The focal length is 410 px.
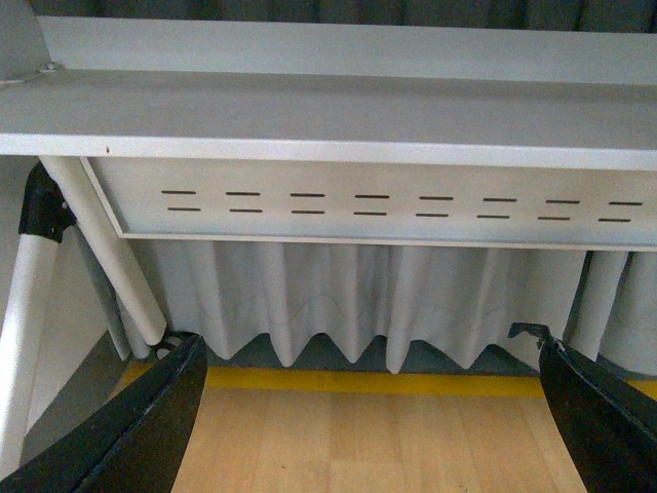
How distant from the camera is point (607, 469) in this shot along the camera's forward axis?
0.077 meters

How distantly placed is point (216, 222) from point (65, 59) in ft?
0.951

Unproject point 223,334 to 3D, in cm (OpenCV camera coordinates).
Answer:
(-19.3, 15.1, 75.4)

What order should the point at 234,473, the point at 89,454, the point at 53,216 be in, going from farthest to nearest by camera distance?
the point at 234,473 → the point at 53,216 → the point at 89,454

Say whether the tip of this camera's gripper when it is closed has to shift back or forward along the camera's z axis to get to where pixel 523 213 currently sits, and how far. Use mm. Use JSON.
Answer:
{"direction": "forward", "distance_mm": 445}

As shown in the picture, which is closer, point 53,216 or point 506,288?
point 53,216

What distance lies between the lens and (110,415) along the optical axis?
7.2 cm

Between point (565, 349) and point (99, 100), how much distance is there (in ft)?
1.739

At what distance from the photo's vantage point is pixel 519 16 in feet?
1.816

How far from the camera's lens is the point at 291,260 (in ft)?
2.307

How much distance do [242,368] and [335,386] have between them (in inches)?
7.68

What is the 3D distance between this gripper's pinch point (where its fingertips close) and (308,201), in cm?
45.7

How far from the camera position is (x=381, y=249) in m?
0.720

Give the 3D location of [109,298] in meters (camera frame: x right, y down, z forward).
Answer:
(-0.401, 0.084, 0.747)

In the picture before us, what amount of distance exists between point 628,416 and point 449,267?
2.273ft

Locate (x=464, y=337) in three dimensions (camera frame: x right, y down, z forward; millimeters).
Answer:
(256, 160, 768)

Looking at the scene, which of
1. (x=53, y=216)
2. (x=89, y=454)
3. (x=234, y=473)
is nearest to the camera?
(x=89, y=454)

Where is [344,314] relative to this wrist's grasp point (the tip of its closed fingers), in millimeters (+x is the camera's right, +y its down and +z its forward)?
(21, 92, 647)

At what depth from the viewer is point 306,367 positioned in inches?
33.30

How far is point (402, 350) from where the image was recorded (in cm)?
77.8

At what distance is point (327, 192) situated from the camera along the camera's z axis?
53.6cm

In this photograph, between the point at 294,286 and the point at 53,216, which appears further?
the point at 294,286

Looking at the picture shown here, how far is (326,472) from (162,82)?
0.625 m

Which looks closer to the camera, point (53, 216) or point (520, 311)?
point (53, 216)

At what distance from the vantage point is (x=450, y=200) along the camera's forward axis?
53.9 cm

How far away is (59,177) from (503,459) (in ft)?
2.556

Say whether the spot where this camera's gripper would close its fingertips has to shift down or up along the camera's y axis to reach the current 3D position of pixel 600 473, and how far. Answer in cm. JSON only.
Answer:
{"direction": "down", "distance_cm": 2.1}
